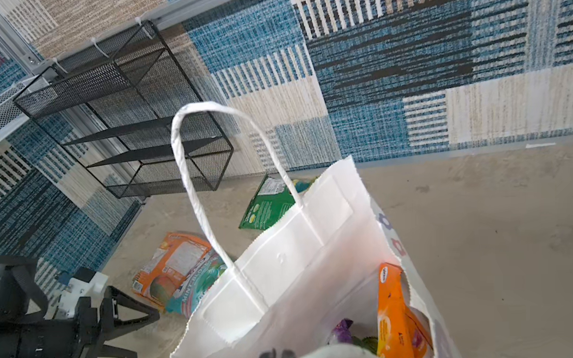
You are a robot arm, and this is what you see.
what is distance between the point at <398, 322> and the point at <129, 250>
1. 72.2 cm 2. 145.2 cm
1
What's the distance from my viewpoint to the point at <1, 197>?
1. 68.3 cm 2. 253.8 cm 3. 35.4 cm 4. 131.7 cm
1
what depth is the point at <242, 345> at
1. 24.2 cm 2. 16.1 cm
1
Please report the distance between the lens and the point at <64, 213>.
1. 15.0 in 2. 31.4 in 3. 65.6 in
2
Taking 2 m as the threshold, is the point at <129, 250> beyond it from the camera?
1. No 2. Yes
1
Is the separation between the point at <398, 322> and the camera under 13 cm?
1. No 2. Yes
1
